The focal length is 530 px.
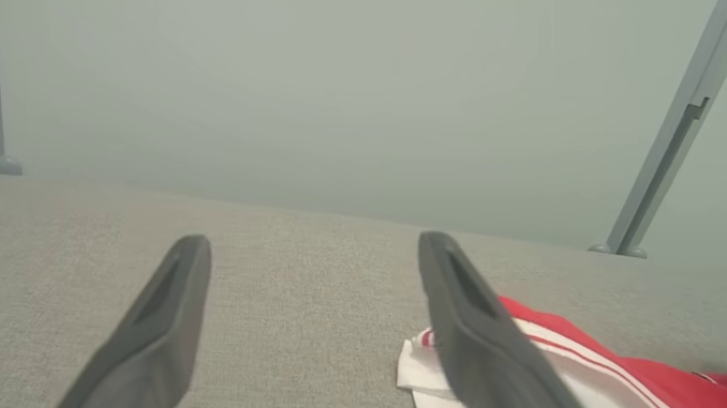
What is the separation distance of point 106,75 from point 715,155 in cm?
90.7

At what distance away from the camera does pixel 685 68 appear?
78.0 cm

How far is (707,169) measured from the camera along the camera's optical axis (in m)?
0.859

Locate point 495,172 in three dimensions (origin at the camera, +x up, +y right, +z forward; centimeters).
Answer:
(4.6, 19.9, 81.1)

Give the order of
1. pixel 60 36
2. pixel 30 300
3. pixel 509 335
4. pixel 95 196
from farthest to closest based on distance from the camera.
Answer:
pixel 60 36, pixel 95 196, pixel 30 300, pixel 509 335

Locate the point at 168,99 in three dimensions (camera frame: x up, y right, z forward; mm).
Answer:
(142, -262, 697)

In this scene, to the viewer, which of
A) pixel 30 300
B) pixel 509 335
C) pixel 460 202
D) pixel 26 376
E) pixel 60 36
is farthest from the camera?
pixel 460 202

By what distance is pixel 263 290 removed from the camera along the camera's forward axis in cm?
34.9

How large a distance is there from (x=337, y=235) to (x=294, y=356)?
0.542 ft

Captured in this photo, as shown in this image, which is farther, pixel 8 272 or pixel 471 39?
pixel 471 39

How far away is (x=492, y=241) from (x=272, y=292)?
24.0 cm

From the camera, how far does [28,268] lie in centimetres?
32.0

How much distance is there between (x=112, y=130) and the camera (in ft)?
2.310

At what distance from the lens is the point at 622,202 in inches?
34.04

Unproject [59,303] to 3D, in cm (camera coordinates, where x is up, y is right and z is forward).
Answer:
(-5.9, -17.8, 29.6)

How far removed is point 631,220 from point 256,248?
2.307ft

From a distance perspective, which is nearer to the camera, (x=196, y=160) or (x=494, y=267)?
(x=494, y=267)

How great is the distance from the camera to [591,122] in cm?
79.8

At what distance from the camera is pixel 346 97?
0.731 meters

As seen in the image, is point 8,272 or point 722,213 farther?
point 722,213

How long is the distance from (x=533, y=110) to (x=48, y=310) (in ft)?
2.214

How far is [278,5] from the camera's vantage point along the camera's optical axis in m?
0.667

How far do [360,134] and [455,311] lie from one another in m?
0.683
